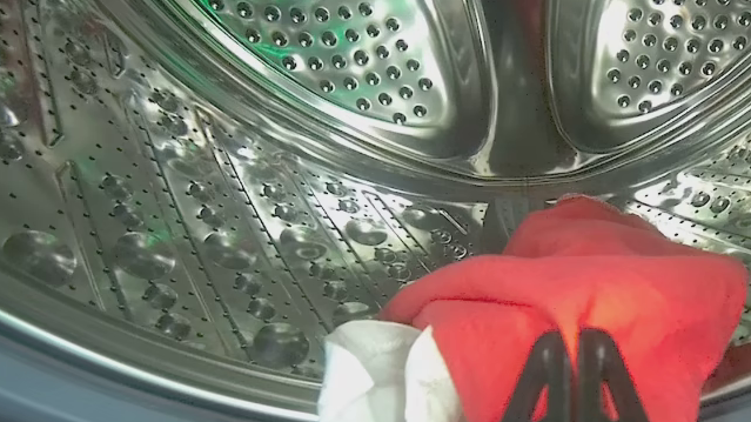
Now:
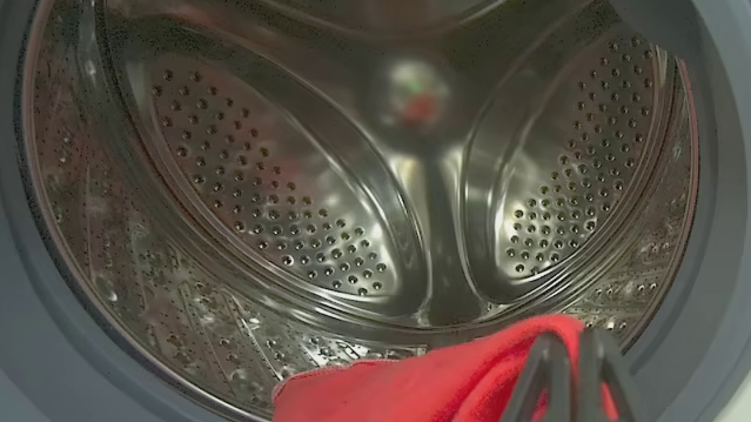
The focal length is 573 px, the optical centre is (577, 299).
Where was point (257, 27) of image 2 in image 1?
out of view
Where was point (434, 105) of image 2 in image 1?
out of view
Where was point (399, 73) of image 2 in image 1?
out of view
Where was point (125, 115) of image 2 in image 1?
out of view
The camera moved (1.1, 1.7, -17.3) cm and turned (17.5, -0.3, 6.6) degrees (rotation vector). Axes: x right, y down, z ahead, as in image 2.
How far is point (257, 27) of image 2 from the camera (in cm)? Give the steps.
In image 1: out of view, so can't triangulate
Depth ≈ 46.2 cm
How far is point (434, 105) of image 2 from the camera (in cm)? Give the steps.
In image 1: out of view, so can't triangulate
Depth ≈ 52.3 cm
